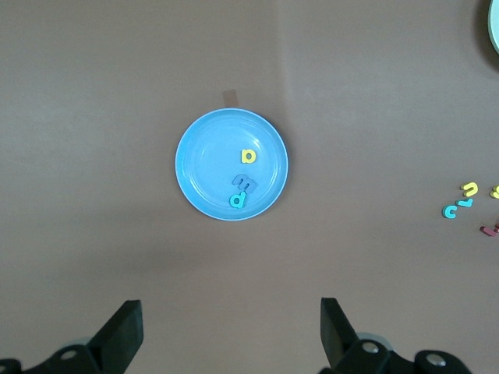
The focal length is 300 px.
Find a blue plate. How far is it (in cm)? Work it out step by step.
Pixel: (208, 159)
Opposite edges: (175, 164), (288, 164)
Span in pixels = 288 - 175 = 113 px
True span ≈ 19.7 cm
Distance from the camera = focal length · true span / span in pixels = 300 · 19.7 / 113 = 52.3 cm
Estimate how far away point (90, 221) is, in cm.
56.6
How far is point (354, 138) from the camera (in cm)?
54.7
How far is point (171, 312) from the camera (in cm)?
59.4
